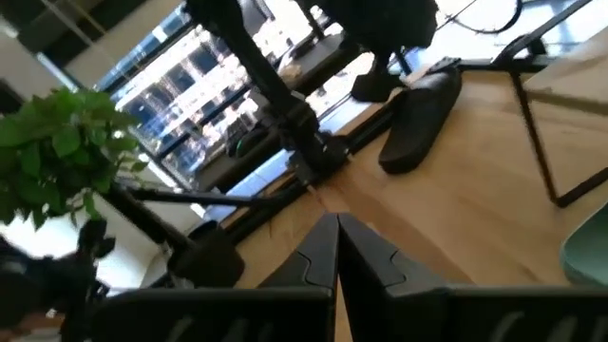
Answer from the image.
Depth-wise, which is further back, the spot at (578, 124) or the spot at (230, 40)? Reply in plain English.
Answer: Farther: the spot at (230, 40)
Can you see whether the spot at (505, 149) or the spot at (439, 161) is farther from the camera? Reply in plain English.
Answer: Farther: the spot at (439, 161)
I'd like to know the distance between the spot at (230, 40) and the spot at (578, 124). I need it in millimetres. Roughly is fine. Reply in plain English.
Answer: They're about 525 mm apart.
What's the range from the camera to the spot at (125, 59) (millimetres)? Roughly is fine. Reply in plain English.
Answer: The spot at (125, 59) sits about 3090 mm away.
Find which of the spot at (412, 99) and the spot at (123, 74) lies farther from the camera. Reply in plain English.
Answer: I think the spot at (123, 74).
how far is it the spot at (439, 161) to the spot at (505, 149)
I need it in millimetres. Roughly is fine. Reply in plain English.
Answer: Best guess: 94 mm.
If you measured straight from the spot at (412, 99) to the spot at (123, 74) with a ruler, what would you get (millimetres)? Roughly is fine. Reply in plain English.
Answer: Just about 3392 mm.
